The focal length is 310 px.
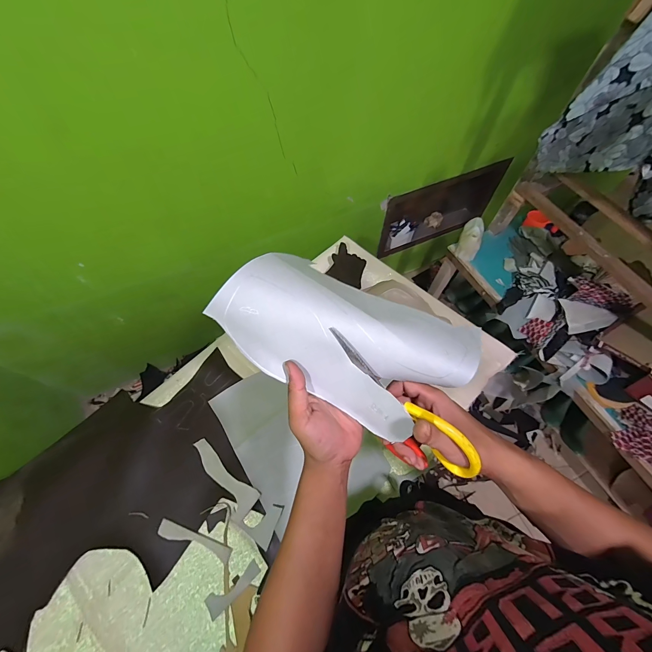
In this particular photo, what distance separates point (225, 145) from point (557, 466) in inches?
67.88

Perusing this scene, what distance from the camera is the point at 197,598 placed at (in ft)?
1.971

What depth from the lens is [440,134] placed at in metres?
1.084

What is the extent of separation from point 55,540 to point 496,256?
144.0 centimetres

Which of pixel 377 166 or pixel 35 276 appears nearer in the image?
pixel 35 276

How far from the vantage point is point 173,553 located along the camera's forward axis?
2.058 ft

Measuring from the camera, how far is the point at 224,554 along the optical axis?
2.069 ft

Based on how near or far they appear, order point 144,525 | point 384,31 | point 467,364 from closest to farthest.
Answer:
point 467,364
point 144,525
point 384,31

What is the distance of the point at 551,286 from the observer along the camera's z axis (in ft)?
3.252

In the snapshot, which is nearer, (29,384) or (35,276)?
(35,276)

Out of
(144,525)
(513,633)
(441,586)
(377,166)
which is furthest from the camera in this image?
(377,166)

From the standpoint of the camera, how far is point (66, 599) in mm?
594

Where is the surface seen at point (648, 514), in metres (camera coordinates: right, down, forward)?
(1.084, 0.634, 1.050)

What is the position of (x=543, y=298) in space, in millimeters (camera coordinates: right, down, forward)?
(665, -85, 958)

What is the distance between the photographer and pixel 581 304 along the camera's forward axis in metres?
0.933

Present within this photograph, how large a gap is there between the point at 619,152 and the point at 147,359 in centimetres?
172.9

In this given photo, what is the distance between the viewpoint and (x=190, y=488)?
2.240ft

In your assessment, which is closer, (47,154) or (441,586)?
(441,586)

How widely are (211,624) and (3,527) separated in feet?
1.531

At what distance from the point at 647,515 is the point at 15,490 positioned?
1815 millimetres

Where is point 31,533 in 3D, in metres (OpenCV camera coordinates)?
(-0.601, 0.424, 0.639)

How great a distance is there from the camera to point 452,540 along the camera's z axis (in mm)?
333

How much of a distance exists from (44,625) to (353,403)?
2.459ft
